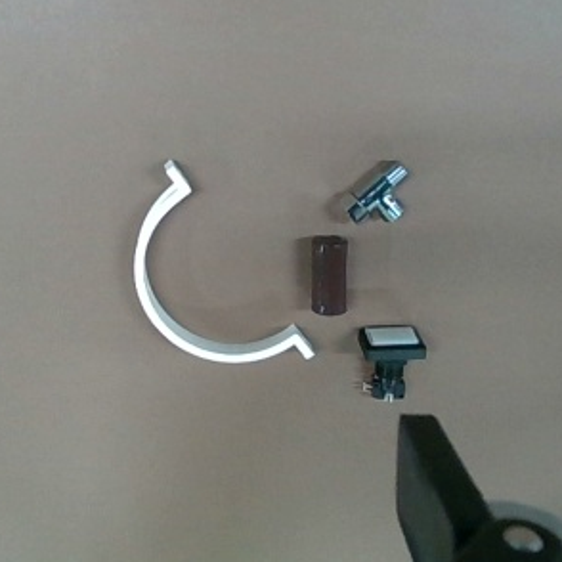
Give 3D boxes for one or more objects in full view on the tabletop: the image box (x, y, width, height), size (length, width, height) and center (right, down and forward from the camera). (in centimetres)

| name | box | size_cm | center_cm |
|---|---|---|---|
| metal pipe fitting | [342, 161, 67, 63] | [4.6, 4.4, 2.0] | [7.5, -7.6, 60.8] |
| white curved plastic hook | [134, 161, 181, 202] | [19.9, 9.3, 2.2] | [-6.8, 0.4, 61.6] |

